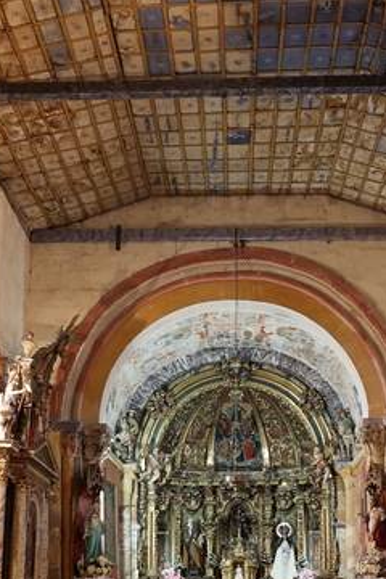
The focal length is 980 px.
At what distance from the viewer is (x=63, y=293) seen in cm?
1977

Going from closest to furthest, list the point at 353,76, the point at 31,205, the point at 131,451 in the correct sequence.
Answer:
the point at 353,76
the point at 31,205
the point at 131,451

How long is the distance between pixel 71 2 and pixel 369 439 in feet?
31.8

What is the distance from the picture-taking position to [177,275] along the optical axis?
65.7ft

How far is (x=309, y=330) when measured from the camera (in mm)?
20577

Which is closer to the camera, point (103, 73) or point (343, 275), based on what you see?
point (103, 73)

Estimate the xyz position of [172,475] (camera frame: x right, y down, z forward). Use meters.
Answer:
(-0.55, 5.00, 25.95)

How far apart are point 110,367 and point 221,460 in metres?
7.98

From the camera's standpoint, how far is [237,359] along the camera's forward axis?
24.8 metres

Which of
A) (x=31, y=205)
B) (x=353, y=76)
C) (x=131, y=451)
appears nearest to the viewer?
(x=353, y=76)

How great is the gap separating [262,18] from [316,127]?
3.20m

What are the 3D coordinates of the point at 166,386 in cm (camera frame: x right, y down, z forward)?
(-69, 253, 2522)

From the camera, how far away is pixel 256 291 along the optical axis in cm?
2011

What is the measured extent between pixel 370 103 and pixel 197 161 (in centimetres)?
384

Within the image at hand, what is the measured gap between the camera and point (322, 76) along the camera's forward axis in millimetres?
15187

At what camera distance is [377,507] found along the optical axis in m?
17.8

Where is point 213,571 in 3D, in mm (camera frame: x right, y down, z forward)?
(519, 7416, 25032)

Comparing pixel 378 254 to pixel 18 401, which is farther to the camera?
pixel 378 254

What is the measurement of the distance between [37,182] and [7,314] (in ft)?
8.08

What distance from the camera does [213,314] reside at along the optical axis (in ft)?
70.0

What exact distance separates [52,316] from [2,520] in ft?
19.1

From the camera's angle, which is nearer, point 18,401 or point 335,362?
point 18,401

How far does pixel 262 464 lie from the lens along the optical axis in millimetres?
26357
